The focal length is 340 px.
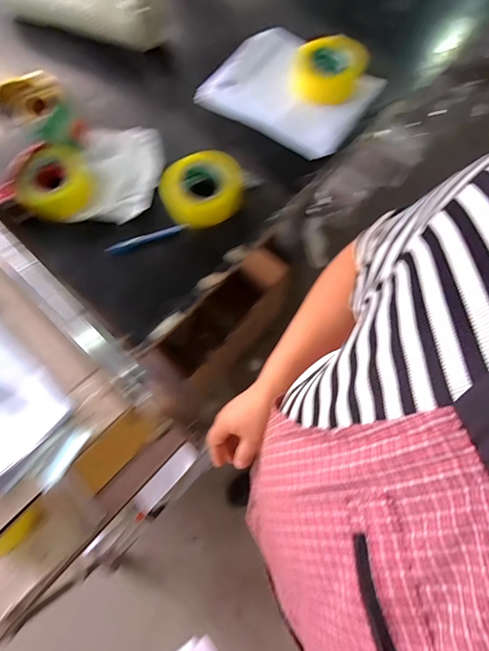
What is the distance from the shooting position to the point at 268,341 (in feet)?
4.077

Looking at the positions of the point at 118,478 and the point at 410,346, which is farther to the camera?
the point at 118,478

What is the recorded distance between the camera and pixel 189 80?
0.804 m

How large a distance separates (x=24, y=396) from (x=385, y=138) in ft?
4.662

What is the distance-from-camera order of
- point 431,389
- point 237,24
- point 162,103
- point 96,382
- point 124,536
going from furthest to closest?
1. point 237,24
2. point 124,536
3. point 162,103
4. point 96,382
5. point 431,389

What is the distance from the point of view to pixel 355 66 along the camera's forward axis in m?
0.723

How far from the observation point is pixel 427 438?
0.175 metres

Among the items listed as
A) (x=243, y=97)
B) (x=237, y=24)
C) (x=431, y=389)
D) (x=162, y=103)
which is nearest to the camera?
(x=431, y=389)

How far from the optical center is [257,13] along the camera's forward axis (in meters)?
1.136

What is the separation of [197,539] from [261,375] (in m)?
0.989

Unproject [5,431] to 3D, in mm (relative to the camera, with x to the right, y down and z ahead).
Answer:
(-332, 148, 474)

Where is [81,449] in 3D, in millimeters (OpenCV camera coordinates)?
(-225, 172, 472)

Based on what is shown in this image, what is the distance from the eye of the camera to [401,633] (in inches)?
6.90

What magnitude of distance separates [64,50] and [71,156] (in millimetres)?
465

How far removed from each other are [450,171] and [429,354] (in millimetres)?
1537

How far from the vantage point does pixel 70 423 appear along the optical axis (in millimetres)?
484

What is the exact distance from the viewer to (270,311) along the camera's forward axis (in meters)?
1.176

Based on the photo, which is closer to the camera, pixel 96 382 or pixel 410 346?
pixel 410 346

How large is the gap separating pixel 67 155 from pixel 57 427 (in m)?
0.477

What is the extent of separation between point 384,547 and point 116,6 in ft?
3.413

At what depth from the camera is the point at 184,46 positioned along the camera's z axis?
33.25 inches

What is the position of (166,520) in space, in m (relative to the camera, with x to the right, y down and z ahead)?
(-0.264, 0.660, 1.156)

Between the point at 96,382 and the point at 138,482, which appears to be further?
the point at 138,482
